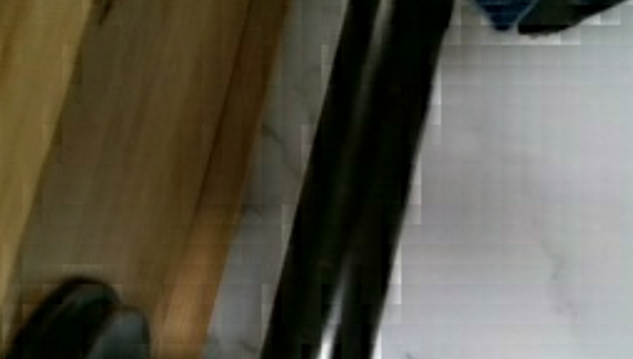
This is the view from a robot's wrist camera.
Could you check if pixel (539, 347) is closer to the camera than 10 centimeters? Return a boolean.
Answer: False
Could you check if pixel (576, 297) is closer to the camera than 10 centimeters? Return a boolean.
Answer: False
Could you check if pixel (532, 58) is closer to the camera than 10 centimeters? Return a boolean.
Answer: False
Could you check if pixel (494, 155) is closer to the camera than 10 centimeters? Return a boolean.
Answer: False
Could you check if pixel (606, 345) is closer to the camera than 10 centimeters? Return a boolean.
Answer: False
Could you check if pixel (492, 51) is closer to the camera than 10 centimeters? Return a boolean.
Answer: False
